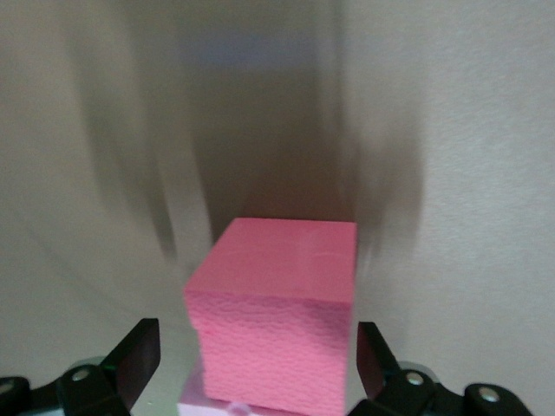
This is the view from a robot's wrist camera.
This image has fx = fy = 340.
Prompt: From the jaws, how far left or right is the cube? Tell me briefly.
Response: That's 0.9 cm to the right.

